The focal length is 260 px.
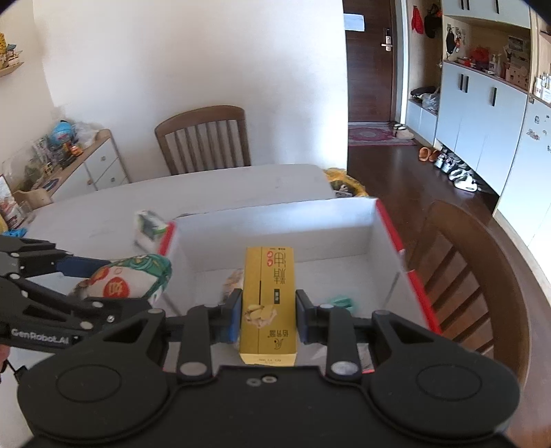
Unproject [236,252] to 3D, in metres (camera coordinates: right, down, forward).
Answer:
(-0.051, 0.025, 0.373)

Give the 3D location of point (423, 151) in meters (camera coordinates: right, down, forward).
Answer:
(1.478, -0.804, 2.069)

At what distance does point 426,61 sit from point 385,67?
1.633 feet

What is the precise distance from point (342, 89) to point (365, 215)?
1053mm

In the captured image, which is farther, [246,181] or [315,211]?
[246,181]

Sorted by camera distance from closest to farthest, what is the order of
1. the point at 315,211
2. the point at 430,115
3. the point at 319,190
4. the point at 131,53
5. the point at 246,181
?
the point at 315,211, the point at 319,190, the point at 246,181, the point at 131,53, the point at 430,115

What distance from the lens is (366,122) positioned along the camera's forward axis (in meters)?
2.708

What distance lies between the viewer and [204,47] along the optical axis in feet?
3.024

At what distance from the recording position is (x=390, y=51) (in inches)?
82.27

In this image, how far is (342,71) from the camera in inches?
40.30

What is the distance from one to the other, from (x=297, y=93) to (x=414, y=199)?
1168 millimetres

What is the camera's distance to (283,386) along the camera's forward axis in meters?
0.052

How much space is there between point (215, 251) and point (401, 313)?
26.3 cm

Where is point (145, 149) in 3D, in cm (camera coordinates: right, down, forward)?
(-70.1, -47.4, 125.6)

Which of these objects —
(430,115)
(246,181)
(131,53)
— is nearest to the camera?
(246,181)

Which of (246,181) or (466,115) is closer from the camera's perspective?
(246,181)

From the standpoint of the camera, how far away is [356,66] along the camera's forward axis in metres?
2.253

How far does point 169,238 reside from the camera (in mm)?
313

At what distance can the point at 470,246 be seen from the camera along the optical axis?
364 mm

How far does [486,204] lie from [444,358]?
7.304ft

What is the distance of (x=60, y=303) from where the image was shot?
0.104 m

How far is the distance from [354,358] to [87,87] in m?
1.580

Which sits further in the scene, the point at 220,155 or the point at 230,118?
the point at 220,155
